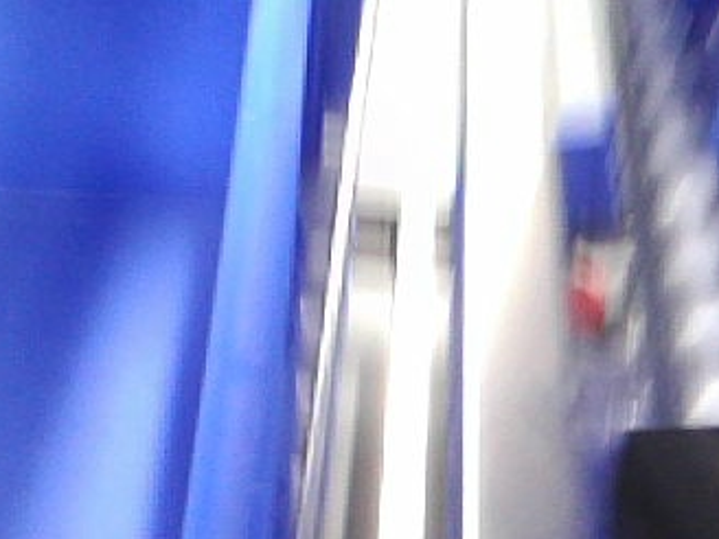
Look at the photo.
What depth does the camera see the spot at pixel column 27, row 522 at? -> Looks like 358 millimetres.
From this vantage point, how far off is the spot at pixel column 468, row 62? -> Roughly 499 millimetres from the viewpoint.
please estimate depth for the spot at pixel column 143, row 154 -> I'd say 431 millimetres.
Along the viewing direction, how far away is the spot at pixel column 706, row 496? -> Approximately 102 millimetres.
